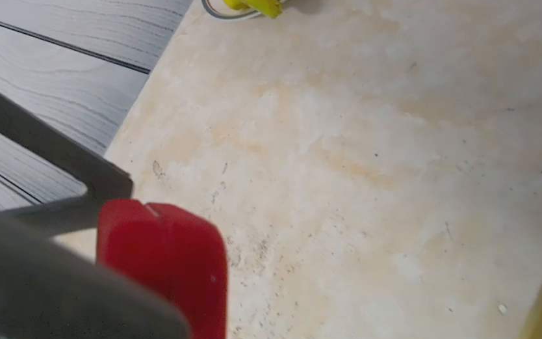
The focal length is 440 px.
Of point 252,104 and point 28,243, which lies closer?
point 28,243

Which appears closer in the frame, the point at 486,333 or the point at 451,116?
the point at 486,333

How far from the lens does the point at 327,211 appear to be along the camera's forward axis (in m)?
0.327

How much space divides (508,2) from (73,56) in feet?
1.491

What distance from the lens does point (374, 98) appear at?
1.128ft

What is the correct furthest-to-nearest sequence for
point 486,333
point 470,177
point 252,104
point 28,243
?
point 252,104
point 470,177
point 486,333
point 28,243

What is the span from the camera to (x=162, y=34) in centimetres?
59.8

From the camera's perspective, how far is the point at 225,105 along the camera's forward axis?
430 mm

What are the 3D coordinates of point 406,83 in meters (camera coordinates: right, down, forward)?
(0.088, -0.056, 0.335)

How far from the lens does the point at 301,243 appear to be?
0.329 metres

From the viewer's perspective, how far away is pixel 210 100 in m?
0.446

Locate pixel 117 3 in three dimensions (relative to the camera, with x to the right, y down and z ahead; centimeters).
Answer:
(-20.5, -20.6, 54.3)

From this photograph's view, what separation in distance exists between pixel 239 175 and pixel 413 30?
165 mm

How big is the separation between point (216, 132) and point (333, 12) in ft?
0.466

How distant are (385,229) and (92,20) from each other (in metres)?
0.437

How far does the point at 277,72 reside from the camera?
40.8 cm

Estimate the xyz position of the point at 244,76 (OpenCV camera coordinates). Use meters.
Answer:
(-0.030, -0.084, 0.431)

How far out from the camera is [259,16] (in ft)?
1.481

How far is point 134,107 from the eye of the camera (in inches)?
20.65

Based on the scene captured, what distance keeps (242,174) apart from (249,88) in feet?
0.277

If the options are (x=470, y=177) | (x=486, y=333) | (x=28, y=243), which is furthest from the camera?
(x=470, y=177)

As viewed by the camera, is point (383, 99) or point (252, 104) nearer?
point (383, 99)
